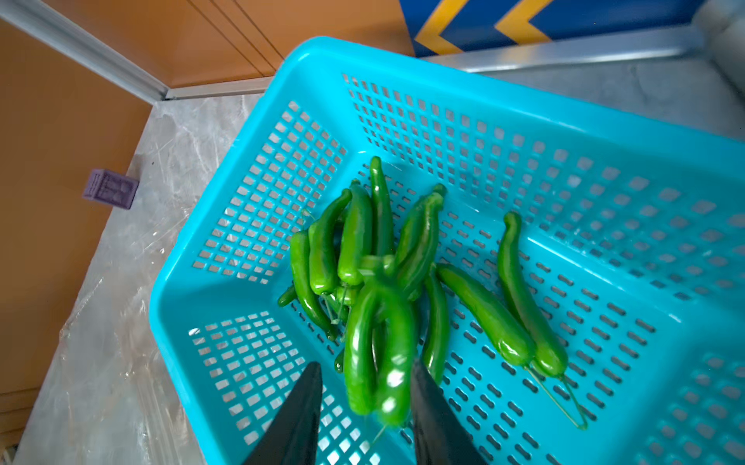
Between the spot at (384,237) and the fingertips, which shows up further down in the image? In the image, the fingertips appear further down.
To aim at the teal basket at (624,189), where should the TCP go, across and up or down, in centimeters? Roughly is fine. Jog 12 centimeters to the right and 5 centimeters up.
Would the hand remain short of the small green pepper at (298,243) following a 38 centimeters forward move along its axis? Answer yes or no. no
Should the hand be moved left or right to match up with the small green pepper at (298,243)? Looks like left.
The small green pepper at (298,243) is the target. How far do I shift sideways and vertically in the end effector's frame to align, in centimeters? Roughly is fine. Aligning the claw with the small green pepper at (298,243) in the gripper frame takes 7 centimeters to the left and 4 centimeters down.
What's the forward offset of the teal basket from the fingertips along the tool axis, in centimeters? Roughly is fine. 5 centimeters along the approach axis.
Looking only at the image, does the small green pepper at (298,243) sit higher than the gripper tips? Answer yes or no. Yes.
